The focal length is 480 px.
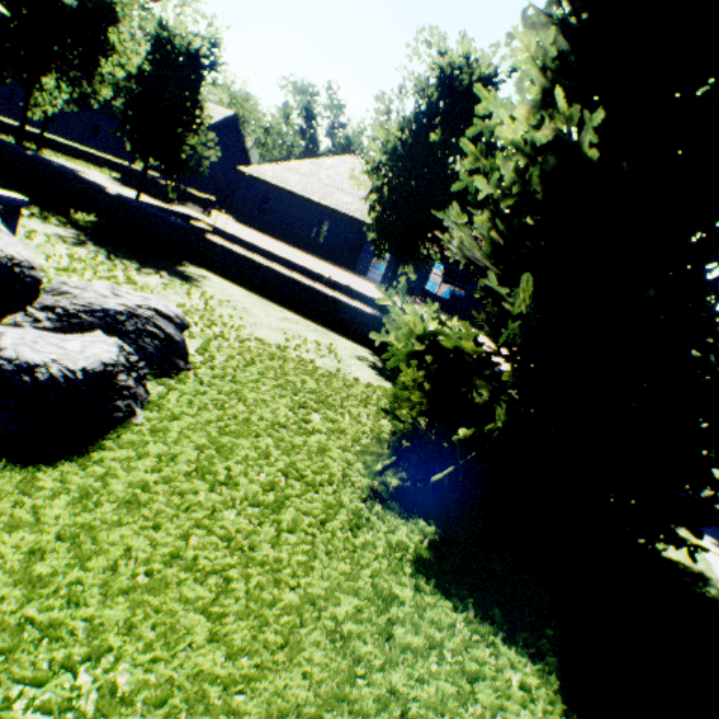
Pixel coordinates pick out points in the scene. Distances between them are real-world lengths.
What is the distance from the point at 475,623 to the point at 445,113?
10740mm

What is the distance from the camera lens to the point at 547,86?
5.32m

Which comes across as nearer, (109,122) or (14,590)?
(14,590)

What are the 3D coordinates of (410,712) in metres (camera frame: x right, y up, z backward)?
(0.30, -2.04, -2.71)

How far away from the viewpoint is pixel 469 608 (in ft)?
12.3

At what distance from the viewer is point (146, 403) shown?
515 cm

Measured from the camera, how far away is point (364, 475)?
5.27 metres

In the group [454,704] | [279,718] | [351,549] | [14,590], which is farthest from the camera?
[351,549]

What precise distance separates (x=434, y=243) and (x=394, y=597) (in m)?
9.60

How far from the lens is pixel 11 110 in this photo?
45456 millimetres

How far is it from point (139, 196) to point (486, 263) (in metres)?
14.1

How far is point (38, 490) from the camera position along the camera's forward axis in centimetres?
341

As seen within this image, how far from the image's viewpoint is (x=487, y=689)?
303 centimetres

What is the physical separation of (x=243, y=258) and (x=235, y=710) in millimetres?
12304

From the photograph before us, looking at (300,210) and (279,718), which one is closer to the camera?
(279,718)

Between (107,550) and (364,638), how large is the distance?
5.58 ft

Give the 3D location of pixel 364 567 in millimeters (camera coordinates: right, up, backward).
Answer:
(46, -1649, -3779)

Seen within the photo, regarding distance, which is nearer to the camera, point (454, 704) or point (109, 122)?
point (454, 704)

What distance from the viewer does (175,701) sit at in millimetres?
2365

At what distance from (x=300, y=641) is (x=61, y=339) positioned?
338cm

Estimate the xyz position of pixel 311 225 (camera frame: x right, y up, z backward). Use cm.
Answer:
(-327, 949, -3500)

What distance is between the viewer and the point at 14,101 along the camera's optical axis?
4519 cm

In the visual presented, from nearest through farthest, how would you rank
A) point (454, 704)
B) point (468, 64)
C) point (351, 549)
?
point (454, 704) < point (351, 549) < point (468, 64)
